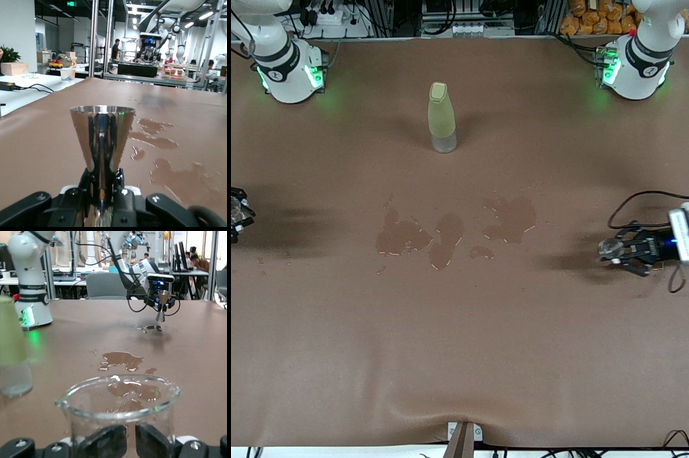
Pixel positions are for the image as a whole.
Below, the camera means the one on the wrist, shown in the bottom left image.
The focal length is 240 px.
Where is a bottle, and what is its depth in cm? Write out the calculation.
Position in the image: (8, 347)
Edge pixels: (1, 295), (17, 395)
Size in pixels = sqrt((17 - 1)^2 + (395 - 295)^2) = 101 px
Real size ≈ 24.0 cm
Distance from the camera = focal length * real size / size in pixels = 240 * 24.0 / 101 = 57.0 cm
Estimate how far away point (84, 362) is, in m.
0.758
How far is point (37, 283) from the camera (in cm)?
102.6
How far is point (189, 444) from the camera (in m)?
0.112
